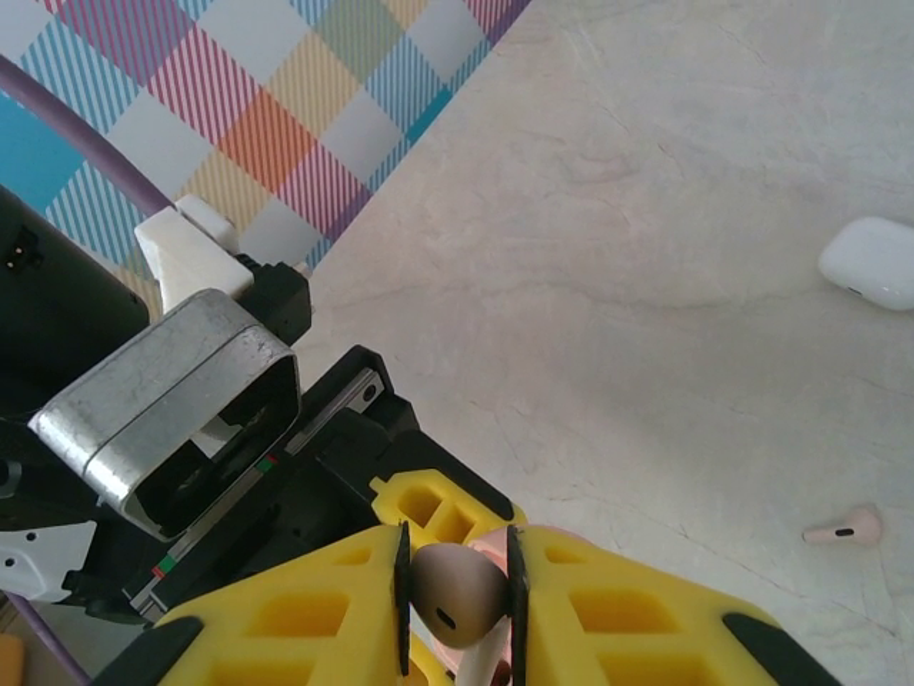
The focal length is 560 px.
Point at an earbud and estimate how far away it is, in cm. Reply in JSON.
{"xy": [459, 589], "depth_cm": 8.4}
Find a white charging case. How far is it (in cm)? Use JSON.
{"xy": [867, 257], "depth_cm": 31.4}
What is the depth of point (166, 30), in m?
0.565
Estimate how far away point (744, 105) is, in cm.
43.6
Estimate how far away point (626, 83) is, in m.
0.527
